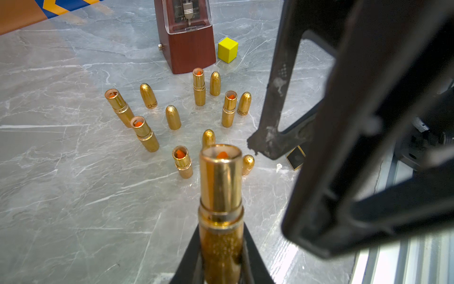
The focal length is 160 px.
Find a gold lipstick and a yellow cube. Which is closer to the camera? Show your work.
Gold lipstick: at (221, 211), depth ≈ 5.8 cm
Yellow cube: at (227, 46), depth ≈ 31.1 cm
Compare the depths: 5.8 < 31.1
Answer: gold lipstick
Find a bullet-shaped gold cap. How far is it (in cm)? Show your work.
Pixel: (172, 115)
Edges: (169, 105), (176, 129)
Span in pixels = √((176 − 169)² + (129 − 105)²) = 25 px
Real span ≈ 3.8 cm
Distance = focal length × real span / span in pixels = 160 × 3.8 / 25 = 24.3 cm
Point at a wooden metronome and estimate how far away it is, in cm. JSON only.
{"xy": [183, 17], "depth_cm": 25.5}
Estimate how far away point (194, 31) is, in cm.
26.6
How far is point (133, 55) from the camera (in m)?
0.326
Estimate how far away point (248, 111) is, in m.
0.271
